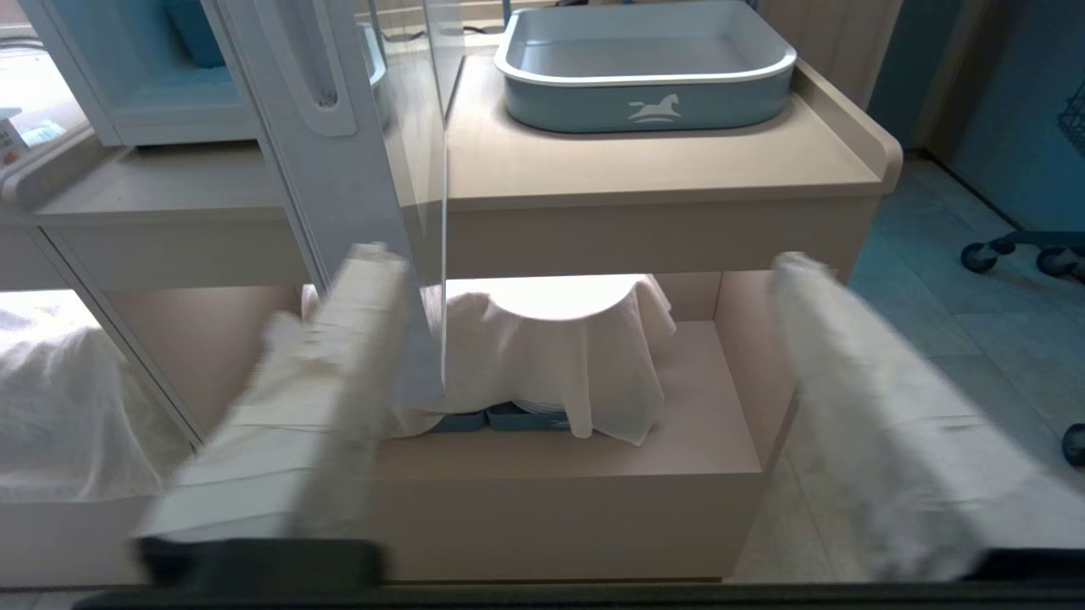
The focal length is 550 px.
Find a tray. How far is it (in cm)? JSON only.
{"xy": [642, 81], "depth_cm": 57.0}
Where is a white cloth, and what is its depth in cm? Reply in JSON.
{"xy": [96, 447], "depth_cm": 85.6}
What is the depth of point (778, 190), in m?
0.51
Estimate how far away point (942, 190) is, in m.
2.08
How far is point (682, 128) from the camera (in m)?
0.60
